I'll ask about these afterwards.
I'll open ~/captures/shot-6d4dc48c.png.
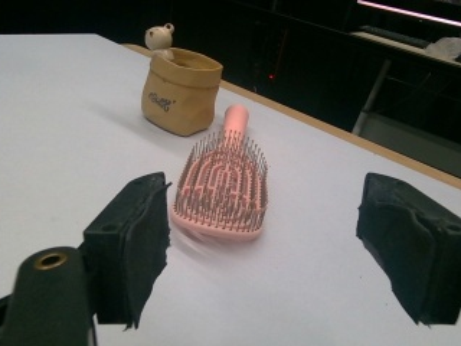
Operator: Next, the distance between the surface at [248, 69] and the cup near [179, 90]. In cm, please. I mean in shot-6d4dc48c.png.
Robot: 158.4cm.
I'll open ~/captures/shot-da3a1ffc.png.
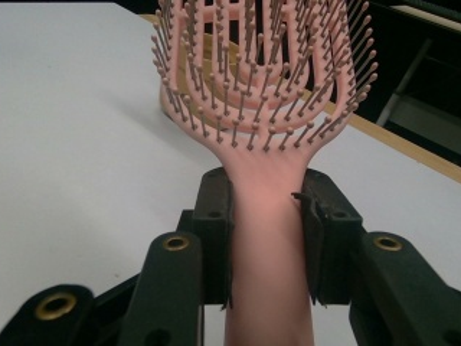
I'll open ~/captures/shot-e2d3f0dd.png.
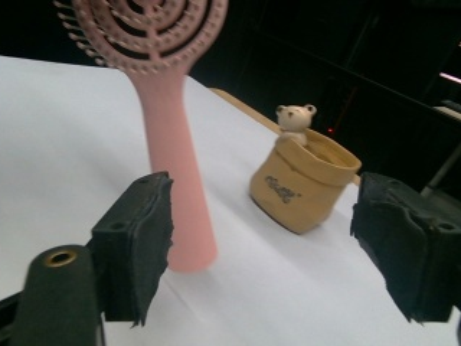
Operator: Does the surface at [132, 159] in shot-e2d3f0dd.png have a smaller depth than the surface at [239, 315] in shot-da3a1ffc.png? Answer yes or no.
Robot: No.
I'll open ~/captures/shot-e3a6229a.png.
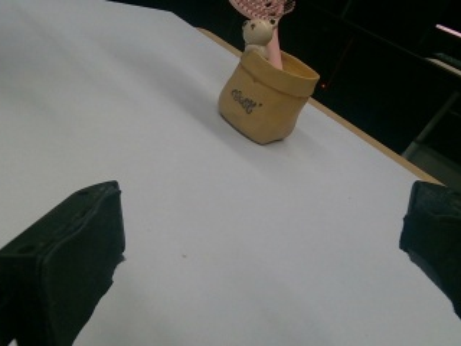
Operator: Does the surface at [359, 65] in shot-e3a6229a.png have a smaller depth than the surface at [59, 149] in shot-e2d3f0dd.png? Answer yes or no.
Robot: No.
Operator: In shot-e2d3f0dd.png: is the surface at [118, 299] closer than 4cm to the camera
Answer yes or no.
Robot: No.
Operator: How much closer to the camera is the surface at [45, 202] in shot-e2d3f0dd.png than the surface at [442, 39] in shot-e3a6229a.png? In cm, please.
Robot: 107.8cm.
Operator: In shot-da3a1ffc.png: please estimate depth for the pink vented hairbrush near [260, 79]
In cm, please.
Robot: 9.6cm.
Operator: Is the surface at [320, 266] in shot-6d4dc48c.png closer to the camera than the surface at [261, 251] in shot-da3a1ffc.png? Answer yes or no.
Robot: No.
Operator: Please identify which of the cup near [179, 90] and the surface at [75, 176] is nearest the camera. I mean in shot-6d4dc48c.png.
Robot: The surface at [75, 176].
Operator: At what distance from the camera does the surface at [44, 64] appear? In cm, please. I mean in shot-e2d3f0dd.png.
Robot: 43.9cm.
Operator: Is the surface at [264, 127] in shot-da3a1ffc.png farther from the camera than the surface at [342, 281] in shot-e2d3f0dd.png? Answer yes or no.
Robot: No.
